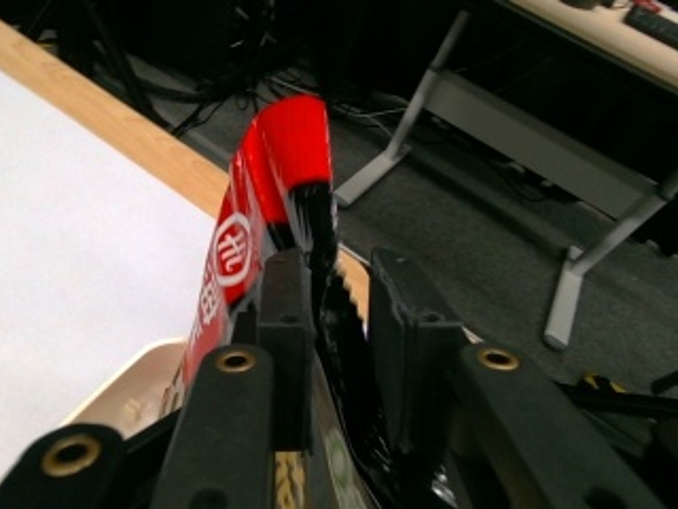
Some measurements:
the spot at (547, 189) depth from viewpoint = 1.93 metres
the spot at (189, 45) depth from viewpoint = 1.51 metres
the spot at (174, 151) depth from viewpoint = 0.46 metres
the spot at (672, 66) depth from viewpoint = 0.92 metres
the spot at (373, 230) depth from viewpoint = 1.48 metres
